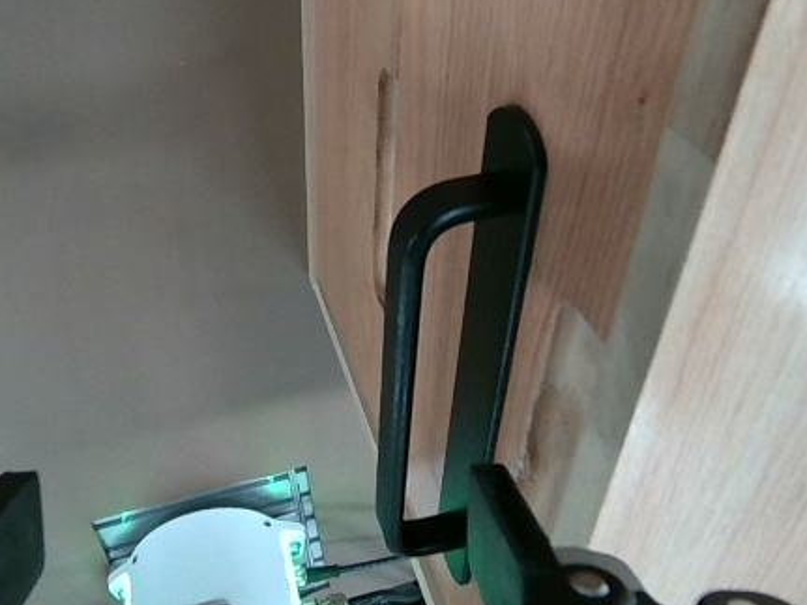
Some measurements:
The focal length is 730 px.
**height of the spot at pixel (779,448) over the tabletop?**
33 centimetres

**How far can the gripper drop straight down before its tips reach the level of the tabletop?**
31 centimetres

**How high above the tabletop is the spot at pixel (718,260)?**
33 centimetres

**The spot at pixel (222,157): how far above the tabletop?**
0 centimetres

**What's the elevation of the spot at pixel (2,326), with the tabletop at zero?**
0 centimetres

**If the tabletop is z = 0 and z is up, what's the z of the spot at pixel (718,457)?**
33 centimetres

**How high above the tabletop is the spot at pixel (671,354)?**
33 centimetres

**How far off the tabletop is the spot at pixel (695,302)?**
33 centimetres

